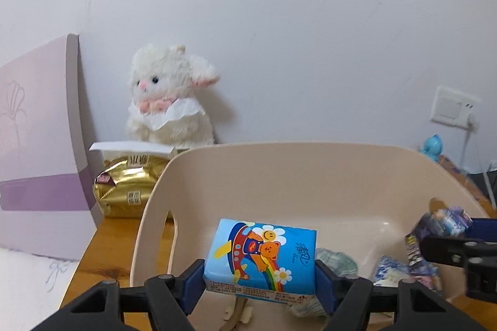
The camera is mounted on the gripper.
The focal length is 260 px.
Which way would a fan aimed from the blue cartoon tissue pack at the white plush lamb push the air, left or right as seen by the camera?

Left.

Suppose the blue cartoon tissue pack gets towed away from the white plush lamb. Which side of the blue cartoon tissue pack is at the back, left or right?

Left.

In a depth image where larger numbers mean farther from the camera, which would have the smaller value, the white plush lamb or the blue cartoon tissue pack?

The blue cartoon tissue pack.

